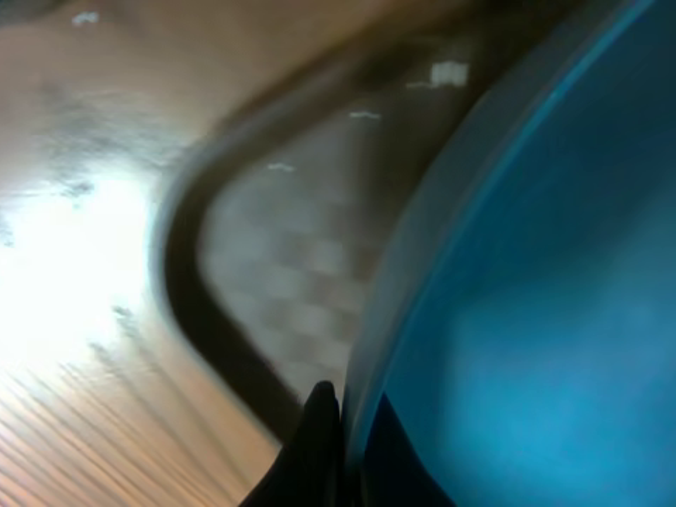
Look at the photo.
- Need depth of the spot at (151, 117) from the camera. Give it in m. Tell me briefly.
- The depth is 0.132 metres.
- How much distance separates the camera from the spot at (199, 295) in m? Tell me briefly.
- It's about 0.155 metres away.
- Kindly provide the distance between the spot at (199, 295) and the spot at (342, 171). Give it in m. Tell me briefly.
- 0.064 metres or so.
